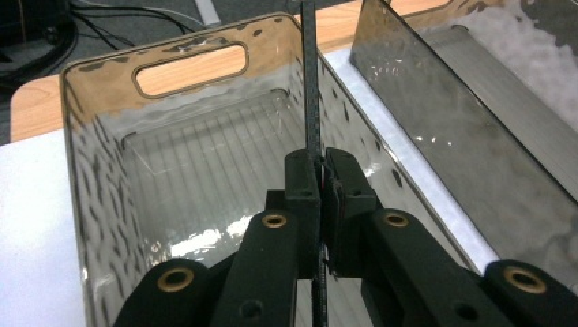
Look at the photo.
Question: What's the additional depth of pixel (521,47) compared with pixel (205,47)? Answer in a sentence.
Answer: From the camera, pixel (521,47) is more distant than pixel (205,47) by 79 mm.

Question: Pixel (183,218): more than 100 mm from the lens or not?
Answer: yep

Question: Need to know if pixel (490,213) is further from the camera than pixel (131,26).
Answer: nope

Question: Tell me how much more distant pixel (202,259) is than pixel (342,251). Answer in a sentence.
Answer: The depth of pixel (202,259) exceeds that of pixel (342,251) by 117 mm.

